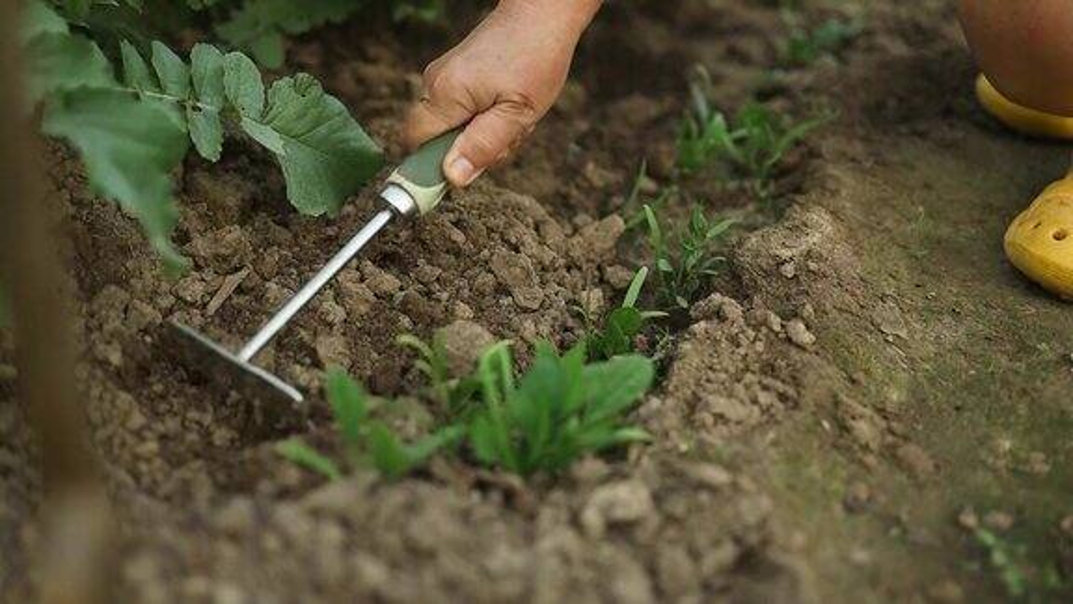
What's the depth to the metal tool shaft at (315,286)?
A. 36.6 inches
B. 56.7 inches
B
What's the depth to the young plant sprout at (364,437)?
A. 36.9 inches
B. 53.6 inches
B
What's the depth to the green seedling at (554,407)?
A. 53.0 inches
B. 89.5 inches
A
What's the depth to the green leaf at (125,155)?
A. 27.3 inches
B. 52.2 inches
B
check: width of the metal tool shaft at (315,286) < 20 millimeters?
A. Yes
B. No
A
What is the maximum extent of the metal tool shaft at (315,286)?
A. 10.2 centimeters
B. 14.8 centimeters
B
